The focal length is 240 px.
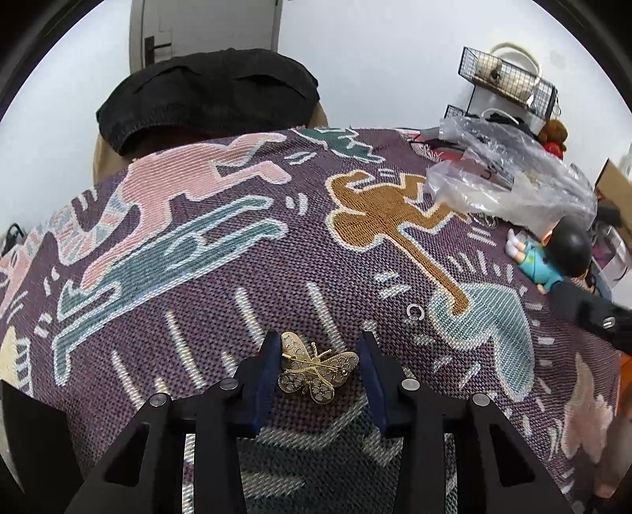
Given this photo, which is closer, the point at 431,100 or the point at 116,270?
the point at 116,270

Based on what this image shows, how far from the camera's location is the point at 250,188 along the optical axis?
22.4 cm

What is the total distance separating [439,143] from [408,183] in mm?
202

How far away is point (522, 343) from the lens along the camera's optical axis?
0.456ft

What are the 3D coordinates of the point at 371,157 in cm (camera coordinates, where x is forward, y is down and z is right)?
(29.8, -15.9, 7.2)

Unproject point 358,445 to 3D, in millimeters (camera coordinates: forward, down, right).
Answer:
(98, 84, 20)

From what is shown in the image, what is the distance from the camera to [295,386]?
0.372 feet

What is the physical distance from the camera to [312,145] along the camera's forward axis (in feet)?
0.95

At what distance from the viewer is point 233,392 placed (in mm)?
71

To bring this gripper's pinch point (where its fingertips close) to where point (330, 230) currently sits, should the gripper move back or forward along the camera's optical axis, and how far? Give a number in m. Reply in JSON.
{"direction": "forward", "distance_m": 0.061}

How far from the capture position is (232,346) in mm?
125

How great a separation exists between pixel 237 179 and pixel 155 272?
135 millimetres

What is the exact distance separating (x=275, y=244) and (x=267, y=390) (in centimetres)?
11.3

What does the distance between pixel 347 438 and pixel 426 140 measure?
18.88 inches

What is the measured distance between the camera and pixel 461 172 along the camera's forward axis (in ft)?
0.81

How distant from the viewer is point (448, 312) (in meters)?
0.15

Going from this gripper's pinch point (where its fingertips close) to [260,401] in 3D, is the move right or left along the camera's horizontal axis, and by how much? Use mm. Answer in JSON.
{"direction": "left", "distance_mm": 19}

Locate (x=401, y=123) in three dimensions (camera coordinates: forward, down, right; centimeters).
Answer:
(75.2, -56.9, 31.3)

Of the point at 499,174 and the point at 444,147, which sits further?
the point at 444,147

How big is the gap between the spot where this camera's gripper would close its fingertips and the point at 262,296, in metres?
0.04

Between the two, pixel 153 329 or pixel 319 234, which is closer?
pixel 153 329

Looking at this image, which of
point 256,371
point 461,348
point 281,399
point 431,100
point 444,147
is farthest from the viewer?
point 431,100

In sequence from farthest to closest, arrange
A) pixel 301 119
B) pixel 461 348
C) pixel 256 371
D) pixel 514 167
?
pixel 301 119
pixel 514 167
pixel 461 348
pixel 256 371

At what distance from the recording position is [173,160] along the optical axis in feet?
0.71

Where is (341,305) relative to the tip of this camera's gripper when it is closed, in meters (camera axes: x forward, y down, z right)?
(0.019, -0.016, 0.014)

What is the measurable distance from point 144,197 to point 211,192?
0.253ft

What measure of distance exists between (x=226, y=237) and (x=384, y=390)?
153mm
